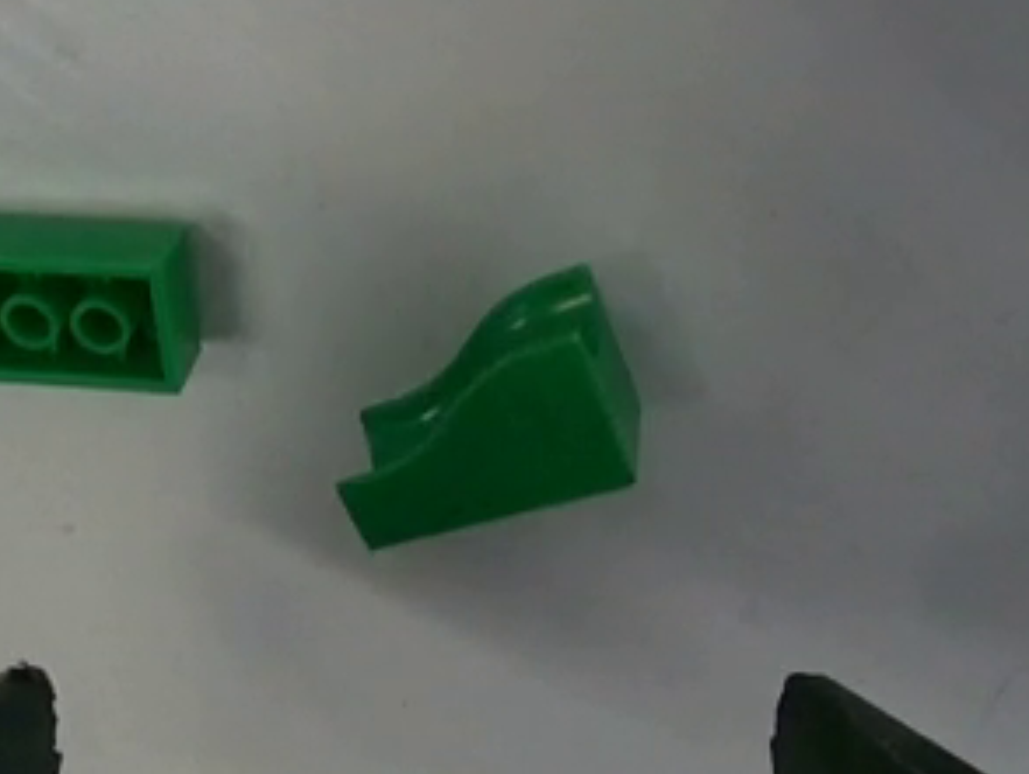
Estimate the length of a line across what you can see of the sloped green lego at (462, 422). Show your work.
Physical span ≈ 3.2 cm
Edge pixels: (369, 454), (628, 367)
Span in the image = √((628 - 369)² + (454 - 367)²) = 273 px
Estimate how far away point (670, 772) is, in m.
0.194
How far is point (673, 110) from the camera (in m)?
0.135
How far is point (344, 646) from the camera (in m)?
0.187
